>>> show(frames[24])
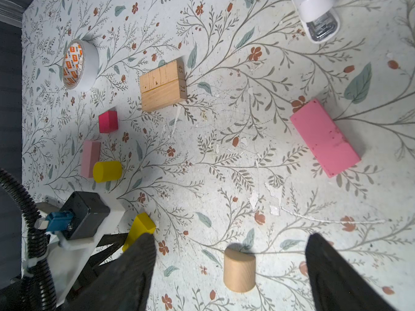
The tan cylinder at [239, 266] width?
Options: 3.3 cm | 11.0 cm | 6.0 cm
3.3 cm
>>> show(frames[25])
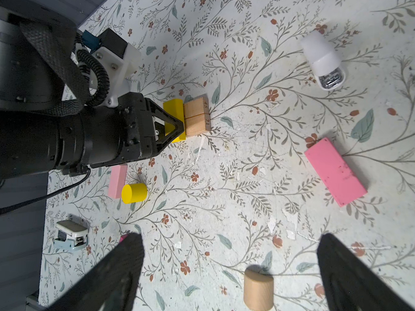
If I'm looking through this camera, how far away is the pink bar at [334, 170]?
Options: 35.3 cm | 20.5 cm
20.5 cm
